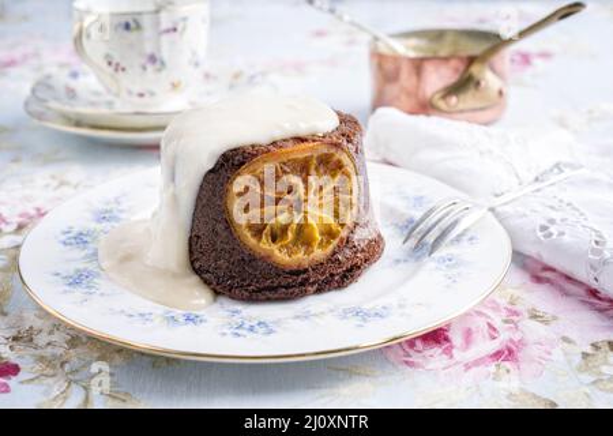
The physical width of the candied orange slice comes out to 2.2 inches.
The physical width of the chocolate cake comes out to 3.2 inches.
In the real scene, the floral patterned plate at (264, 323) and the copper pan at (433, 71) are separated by 10.6 inches, point to point.
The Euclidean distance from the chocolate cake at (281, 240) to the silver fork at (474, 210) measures 3.9 inches.
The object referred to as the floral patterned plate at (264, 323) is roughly 7.6 inches long.
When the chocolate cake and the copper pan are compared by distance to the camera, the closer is the chocolate cake.
